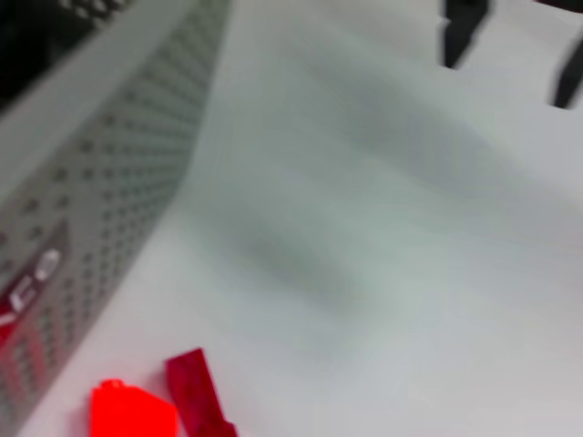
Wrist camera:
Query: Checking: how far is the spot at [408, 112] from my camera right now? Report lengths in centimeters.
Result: The depth is 38.1 centimeters.
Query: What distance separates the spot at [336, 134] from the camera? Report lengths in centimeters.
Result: Approximately 34.7 centimeters.
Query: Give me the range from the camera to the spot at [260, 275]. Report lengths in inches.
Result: It's about 10.8 inches away.
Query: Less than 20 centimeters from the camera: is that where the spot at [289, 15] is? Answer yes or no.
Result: no
